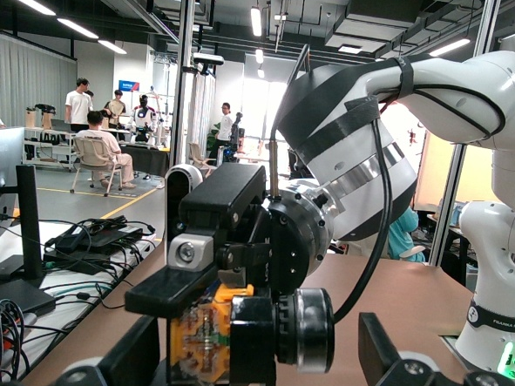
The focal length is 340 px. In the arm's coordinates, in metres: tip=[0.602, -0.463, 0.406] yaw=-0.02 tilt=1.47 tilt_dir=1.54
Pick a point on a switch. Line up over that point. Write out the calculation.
Switch: at (218, 337)
Where the gripper would land: (260, 320)
Offset right in the image ≈ -0.017 m
Offset up in the image ≈ -0.023 m
Image right, in the arm's axes = (cos(yaw), sin(yaw)) = (cos(-0.02), sin(-0.02)) = (1.000, -0.020)
Image up, in the arm's axes = (-sin(yaw), cos(yaw)) = (0.020, 1.000)
Move = offset right × image right + offset up × image up = -0.017 × (1.000, -0.020) + (-0.023) × (0.020, 1.000) = (-0.017, -0.023) m
Target = tip + move = (0.602, -0.463) + (-0.017, -0.023) = (0.585, -0.486) m
Length of the move = √((-0.017)² + (-0.023)²) = 0.029 m
Lined up to begin with (within 0.02 m)? 0.029 ≥ 0.02, so no
